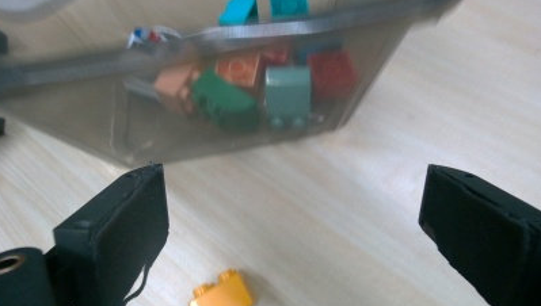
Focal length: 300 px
Operator: What is the distance between the camera and the bin wall located at (83, 130)? Answer in a sentence.
Robot: The distance from the camera to the bin wall located at (83, 130) is 14.9 cm.
Operator: What is the distance between the camera and point (450, 46)? Answer in a sentence.
Robot: The distance from the camera to point (450, 46) is 25.8 cm.
Operator: What is the distance between the camera and the orange brick located at (221, 299)? Answer in a sentence.
Robot: The distance from the camera to the orange brick located at (221, 299) is 16.1 cm.
Operator: What is the distance between the camera and point (126, 34)? Answer in a sentence.
Robot: The distance from the camera to point (126, 34) is 28.2 cm.
